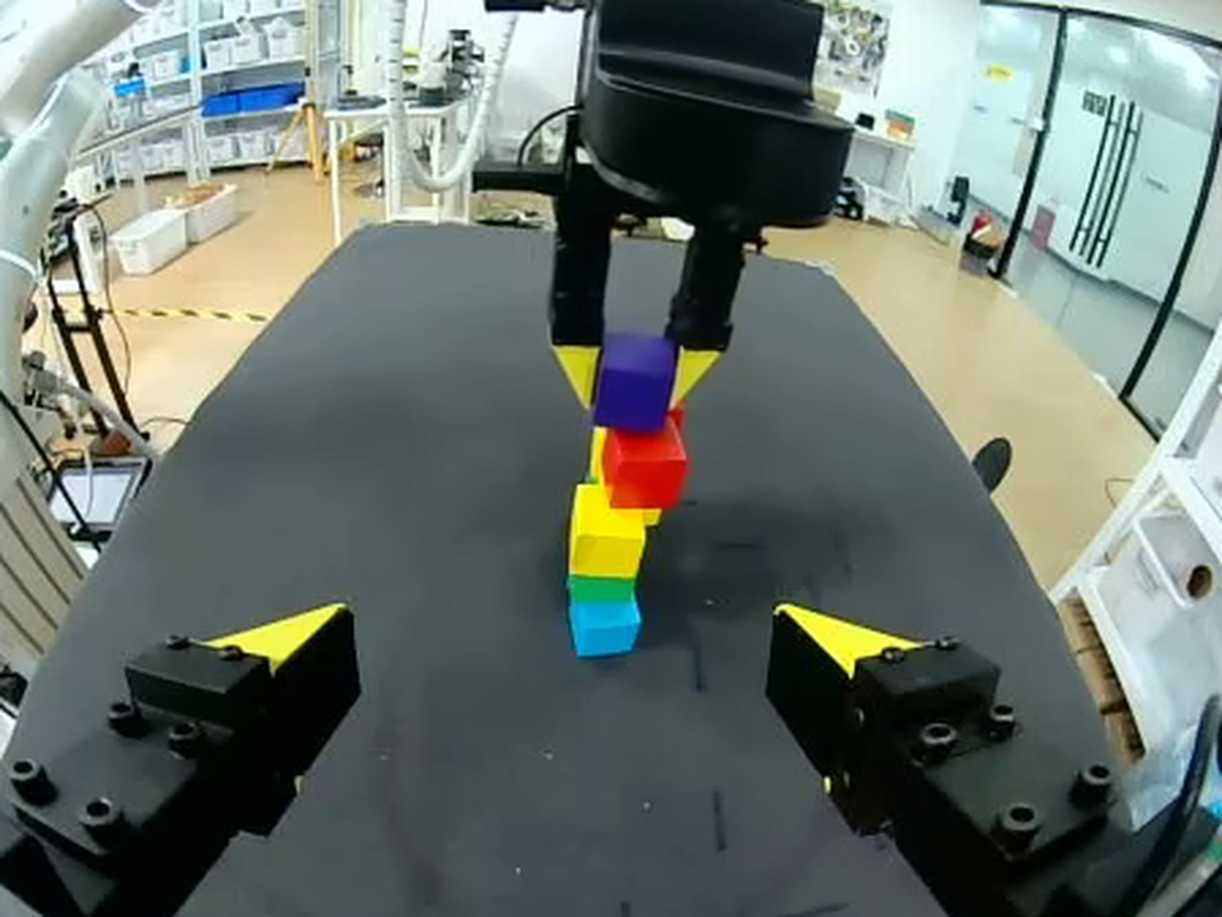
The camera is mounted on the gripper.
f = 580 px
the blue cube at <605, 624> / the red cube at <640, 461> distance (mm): 92
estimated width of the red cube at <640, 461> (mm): 34
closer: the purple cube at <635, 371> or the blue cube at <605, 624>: purple cube
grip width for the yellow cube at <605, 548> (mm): 31
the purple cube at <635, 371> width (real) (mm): 31
